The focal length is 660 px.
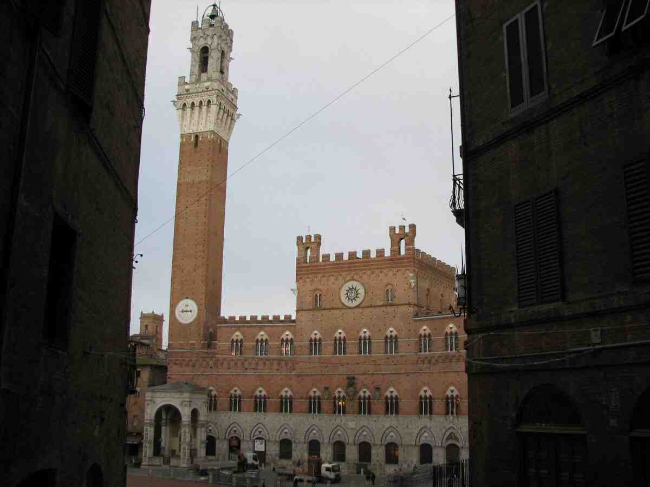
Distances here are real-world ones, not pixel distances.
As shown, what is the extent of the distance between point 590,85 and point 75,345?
25.9ft

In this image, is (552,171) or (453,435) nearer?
(552,171)

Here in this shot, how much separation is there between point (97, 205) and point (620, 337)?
7688mm

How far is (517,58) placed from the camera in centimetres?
1062

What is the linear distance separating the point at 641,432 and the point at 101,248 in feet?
26.7

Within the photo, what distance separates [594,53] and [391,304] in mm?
36002

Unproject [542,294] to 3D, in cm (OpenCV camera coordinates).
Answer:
(313, 73, 952)

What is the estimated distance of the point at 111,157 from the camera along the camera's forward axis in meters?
11.0

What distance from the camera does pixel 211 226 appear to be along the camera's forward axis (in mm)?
51406

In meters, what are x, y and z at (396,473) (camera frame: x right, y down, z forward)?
(4.25, 13.77, 39.50)

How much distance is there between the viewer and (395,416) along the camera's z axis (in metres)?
42.2

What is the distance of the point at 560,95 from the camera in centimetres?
957

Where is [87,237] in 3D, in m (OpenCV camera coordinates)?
(-3.51, -0.09, 9.77)

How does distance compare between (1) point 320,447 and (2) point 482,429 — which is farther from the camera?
(1) point 320,447

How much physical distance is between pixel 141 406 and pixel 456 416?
81.0 feet

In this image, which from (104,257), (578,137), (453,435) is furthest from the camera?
(453,435)

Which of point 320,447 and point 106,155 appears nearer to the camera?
point 106,155

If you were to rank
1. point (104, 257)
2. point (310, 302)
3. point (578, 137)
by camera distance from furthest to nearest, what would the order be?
point (310, 302) → point (104, 257) → point (578, 137)

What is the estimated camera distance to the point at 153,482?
118ft

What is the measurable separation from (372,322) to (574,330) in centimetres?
3615

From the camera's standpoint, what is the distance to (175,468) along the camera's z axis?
41.3 meters

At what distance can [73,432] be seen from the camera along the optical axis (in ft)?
29.6

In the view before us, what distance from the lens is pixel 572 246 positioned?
9164mm
